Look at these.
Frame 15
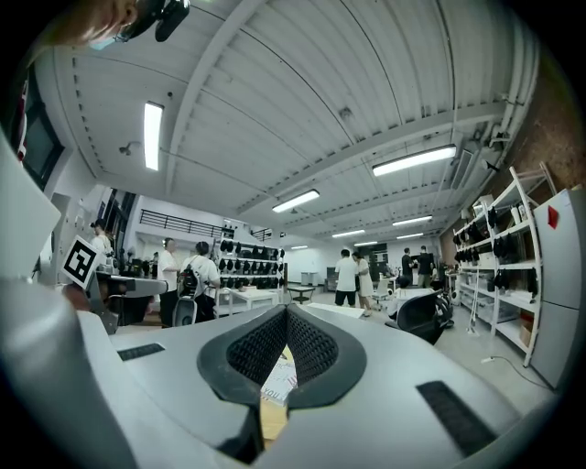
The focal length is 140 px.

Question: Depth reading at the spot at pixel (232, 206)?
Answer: 3.80 m

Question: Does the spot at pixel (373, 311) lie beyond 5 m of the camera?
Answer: no

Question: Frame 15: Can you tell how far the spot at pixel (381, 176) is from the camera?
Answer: 2.32 m

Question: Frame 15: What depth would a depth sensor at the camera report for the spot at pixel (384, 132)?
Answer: 1.37 m

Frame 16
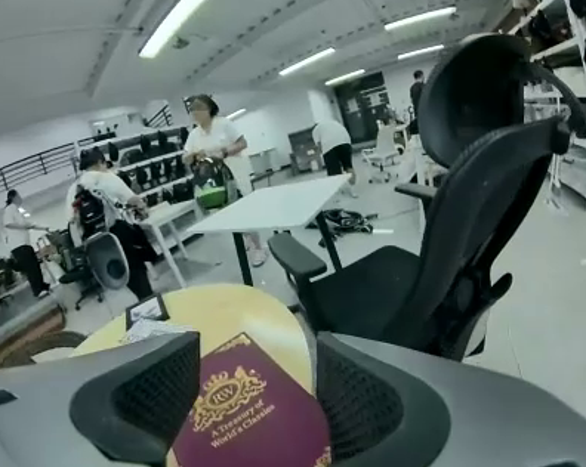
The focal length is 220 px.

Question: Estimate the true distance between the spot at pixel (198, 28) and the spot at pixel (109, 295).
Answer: 3.73 m

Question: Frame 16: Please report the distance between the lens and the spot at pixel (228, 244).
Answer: 2.92 m

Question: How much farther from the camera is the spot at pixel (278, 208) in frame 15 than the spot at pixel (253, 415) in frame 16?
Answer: 2.82 m

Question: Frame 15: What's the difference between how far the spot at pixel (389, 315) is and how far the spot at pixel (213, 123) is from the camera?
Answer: 0.86 m

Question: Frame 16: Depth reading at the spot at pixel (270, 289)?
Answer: 1.75 m

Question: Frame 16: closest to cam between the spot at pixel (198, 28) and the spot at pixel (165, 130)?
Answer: the spot at pixel (198, 28)

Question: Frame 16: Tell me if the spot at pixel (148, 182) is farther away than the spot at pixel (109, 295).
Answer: yes

